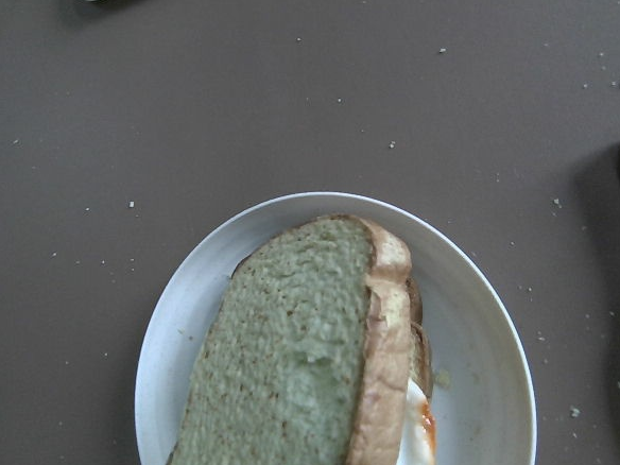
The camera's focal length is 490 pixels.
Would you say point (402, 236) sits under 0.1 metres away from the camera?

no

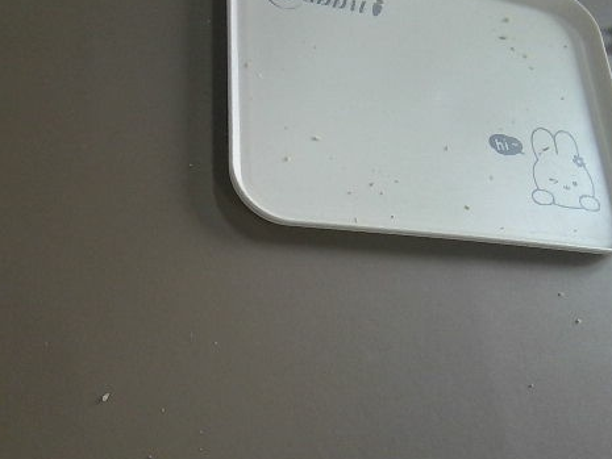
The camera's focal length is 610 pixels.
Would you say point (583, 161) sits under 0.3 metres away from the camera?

no

